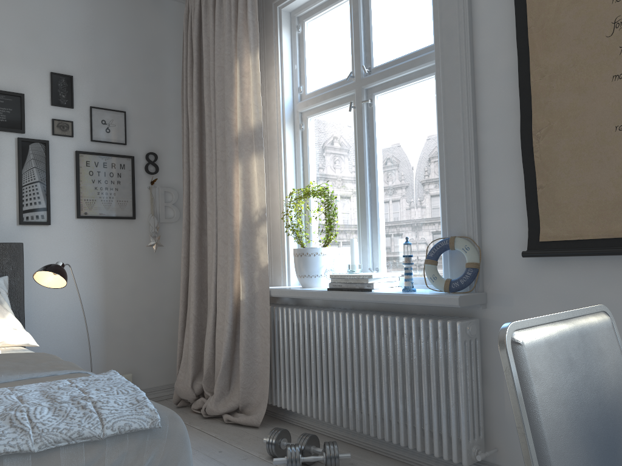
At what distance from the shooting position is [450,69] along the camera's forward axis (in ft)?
7.21

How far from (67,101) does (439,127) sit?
2307mm

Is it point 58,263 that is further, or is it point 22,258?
point 22,258

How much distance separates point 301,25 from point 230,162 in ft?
2.97

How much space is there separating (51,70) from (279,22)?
1.40 meters

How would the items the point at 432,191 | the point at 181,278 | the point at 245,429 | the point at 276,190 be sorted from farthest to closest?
the point at 181,278 → the point at 276,190 → the point at 245,429 → the point at 432,191

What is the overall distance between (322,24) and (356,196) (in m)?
1.01

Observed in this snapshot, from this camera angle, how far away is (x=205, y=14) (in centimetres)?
331

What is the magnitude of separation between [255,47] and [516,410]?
254cm

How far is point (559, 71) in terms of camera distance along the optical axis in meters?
1.84

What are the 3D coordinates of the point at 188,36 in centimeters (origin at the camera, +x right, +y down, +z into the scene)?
(-78, -132, 345)

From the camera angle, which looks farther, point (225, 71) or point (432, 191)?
point (225, 71)

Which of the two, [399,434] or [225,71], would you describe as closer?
[399,434]

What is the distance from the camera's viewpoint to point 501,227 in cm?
205

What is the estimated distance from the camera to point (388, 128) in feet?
8.68

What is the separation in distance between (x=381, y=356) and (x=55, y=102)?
2.45 metres

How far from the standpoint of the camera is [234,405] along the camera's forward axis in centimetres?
300

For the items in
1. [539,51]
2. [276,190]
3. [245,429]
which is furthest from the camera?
[276,190]

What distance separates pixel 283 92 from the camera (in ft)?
10.1

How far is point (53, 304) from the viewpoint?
10.5ft

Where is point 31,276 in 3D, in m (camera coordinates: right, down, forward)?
(-1.62, 0.20, 3.12)

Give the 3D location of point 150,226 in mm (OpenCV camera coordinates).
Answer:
(-1059, -112, 3563)

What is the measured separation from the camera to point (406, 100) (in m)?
2.56
